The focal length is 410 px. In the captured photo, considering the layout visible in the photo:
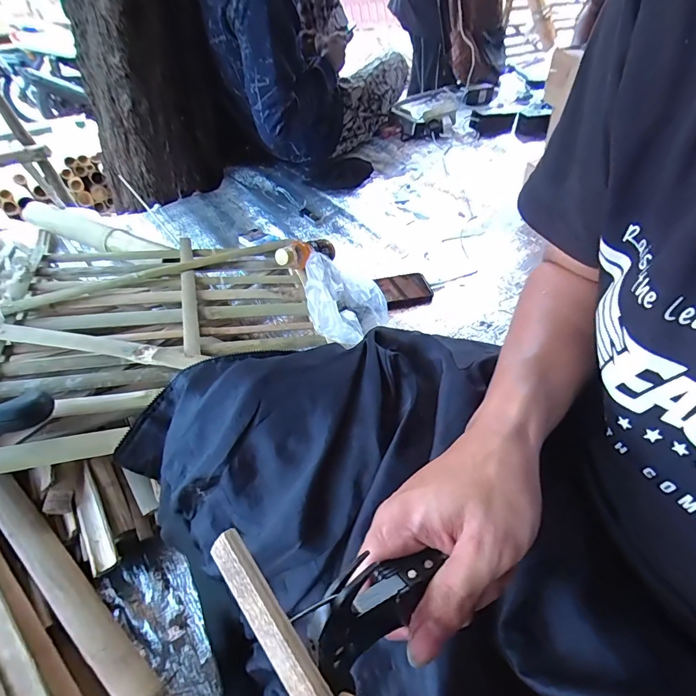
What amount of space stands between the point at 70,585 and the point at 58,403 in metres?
0.20

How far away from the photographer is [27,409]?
0.43m

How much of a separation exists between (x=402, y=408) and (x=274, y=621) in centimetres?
24.2

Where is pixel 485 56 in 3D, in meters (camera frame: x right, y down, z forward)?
(0.549, -1.168, 1.646)

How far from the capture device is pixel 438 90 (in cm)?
167.7

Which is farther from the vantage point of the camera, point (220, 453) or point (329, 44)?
point (329, 44)

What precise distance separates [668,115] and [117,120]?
106.5cm

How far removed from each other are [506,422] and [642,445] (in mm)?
102

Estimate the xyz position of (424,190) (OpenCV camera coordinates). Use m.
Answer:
(0.211, -0.436, 1.137)

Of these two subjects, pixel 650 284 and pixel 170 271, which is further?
pixel 170 271

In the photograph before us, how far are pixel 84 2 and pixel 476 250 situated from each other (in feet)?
3.04

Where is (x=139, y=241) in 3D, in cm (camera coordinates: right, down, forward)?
(-43.1, -22.0, 85.1)

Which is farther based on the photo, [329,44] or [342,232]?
[329,44]

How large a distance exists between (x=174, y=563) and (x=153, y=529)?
50 millimetres

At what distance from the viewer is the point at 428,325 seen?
2.372ft

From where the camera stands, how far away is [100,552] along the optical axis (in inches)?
16.62

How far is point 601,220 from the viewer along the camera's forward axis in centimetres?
26.0

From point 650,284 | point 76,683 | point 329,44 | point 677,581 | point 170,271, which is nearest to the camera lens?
point 650,284

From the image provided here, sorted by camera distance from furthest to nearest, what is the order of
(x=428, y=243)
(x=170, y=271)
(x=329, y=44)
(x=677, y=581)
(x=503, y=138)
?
(x=503, y=138), (x=329, y=44), (x=428, y=243), (x=170, y=271), (x=677, y=581)

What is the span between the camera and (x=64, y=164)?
2.21 m

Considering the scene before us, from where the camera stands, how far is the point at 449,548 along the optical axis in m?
0.21

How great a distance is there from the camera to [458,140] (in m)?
1.35

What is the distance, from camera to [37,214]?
3.155ft
